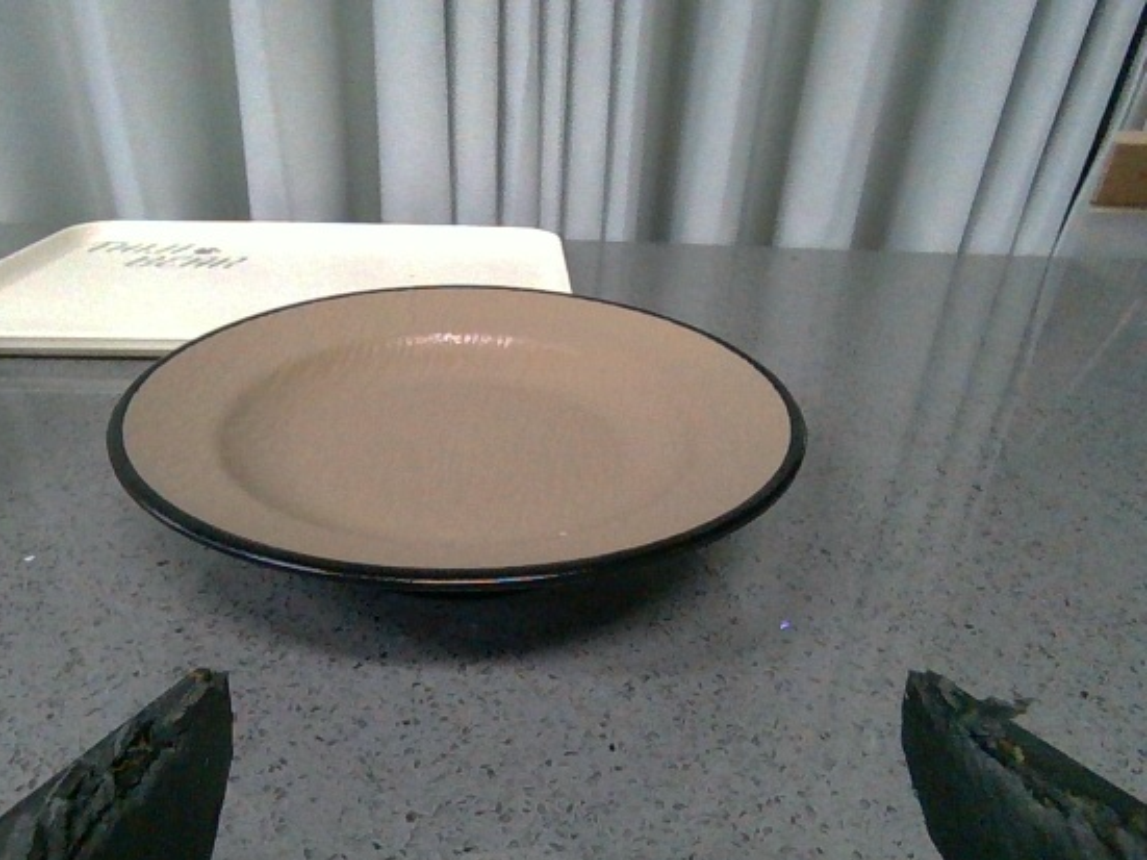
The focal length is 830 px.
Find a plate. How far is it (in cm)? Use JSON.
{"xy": [419, 438], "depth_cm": 32.0}
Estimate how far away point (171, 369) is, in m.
0.29
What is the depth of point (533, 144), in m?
0.66
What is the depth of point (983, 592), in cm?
27.2
